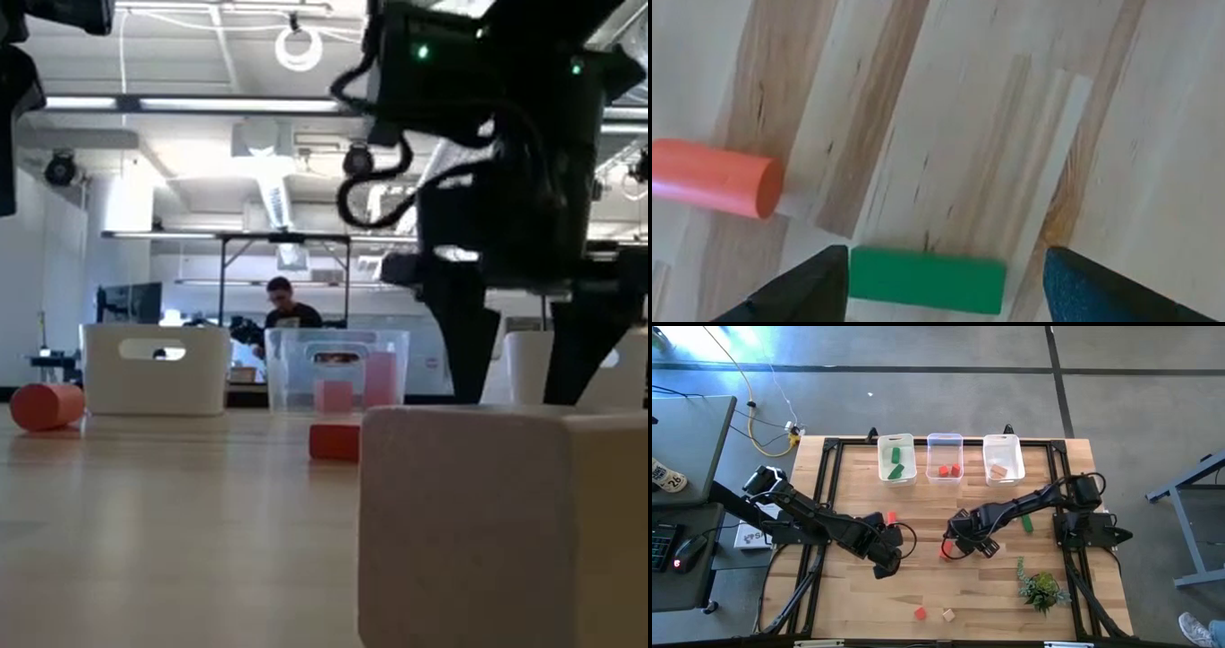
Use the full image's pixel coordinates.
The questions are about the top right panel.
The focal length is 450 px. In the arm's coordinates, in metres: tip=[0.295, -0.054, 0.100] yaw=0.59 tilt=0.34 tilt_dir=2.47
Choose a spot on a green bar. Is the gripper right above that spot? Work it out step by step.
Green bar: pixel (928, 281)
Spot straight below the gripper: (960, 223)
Offset right in the picture ≈ -0.015 m
Offset up in the picture ≈ -0.026 m
Picture right, in the arm's axes = (cos(yaw), sin(yaw)) = (cos(0.59), sin(0.59)) = (0.831, 0.556)
Picture up, in the arm's axes = (-sin(yaw), cos(yaw)) = (-0.556, 0.831)
Move = offset right × picture right + offset up × picture up = -0.015 × (0.831, 0.556) + (-0.026) × (-0.556, 0.831) = (0.002, -0.030) m
Target = tip + move = (0.295, -0.054) + (0.002, -0.030) = (0.297, -0.084) m
Length of the move = √(0.002² + (-0.030)²) = 0.030 m
Lined up (within 0.02 m)? 0.030 ≥ 0.02, so no
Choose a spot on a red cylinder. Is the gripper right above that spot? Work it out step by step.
Red cylinder: pixel (709, 177)
Spot straight below the gripper: (960, 223)
Offset right in the picture ≈ -0.118 m
Offset up in the picture ≈ 0.024 m
Picture right, in the arm's axes = (cos(yaw), sin(yaw)) = (cos(0.59), sin(0.59)) = (0.831, 0.556)
Picture up, in the arm's axes = (-sin(yaw), cos(yaw)) = (-0.556, 0.831)
Move = offset right × picture right + offset up × picture up = -0.118 × (0.831, 0.556) + 0.024 × (-0.556, 0.831) = (-0.111, -0.046) m
Target = tip + move = (0.295, -0.054) + (-0.111, -0.046) = (0.184, -0.100) m
Length of the move = √((-0.111)² + (-0.046)²) = 0.120 m
Lined up (within 0.02 m)? 0.120 ≥ 0.02, so no
